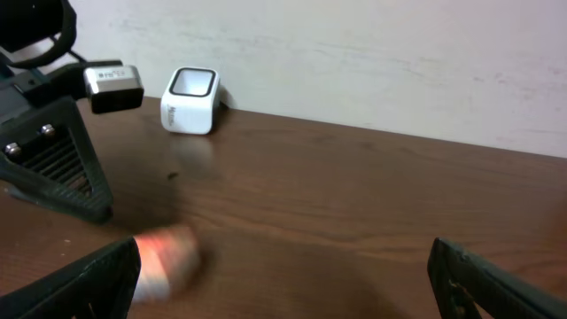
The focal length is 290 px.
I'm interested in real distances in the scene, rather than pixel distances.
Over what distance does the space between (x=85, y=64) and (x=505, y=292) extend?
0.28m

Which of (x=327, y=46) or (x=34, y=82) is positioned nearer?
(x=34, y=82)

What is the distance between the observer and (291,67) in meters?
0.56

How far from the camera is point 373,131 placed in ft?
1.95

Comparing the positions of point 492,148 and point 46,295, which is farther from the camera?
point 492,148

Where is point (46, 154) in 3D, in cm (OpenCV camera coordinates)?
(-14.9, -0.2, 18.1)

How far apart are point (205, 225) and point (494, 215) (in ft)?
1.27

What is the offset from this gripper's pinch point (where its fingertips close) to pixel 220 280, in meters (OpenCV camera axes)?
(-0.056, 0.079, 0.173)

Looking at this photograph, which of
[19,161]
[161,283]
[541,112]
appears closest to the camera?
[19,161]

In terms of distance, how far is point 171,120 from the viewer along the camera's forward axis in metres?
0.49

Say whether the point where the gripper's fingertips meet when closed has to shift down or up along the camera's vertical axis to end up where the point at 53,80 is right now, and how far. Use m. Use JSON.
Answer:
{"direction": "up", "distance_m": 0.091}

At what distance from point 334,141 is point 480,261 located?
47.0 cm

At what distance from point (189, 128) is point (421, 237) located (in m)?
0.39

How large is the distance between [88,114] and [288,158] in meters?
0.38

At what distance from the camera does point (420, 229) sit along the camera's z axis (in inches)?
13.94

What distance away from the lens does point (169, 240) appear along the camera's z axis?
0.30m

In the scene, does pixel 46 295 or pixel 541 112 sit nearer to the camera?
pixel 46 295

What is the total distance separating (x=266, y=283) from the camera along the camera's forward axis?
0.885 feet

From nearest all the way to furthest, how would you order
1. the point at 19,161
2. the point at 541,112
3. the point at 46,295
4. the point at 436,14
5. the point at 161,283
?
the point at 46,295 → the point at 19,161 → the point at 161,283 → the point at 436,14 → the point at 541,112

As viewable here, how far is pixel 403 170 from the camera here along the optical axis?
18.69 inches

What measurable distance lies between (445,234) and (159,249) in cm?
33.1

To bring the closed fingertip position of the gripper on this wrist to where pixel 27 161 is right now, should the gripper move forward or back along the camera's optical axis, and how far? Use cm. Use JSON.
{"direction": "forward", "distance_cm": 7.9}

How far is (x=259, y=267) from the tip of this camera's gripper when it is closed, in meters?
0.20

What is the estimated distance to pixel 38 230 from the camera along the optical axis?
295 mm

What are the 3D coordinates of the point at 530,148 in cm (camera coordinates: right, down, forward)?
(49.9, -2.0, 57.0)

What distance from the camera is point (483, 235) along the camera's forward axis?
35.8 centimetres

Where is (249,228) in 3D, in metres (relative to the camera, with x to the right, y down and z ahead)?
(-0.036, 0.080, 0.329)
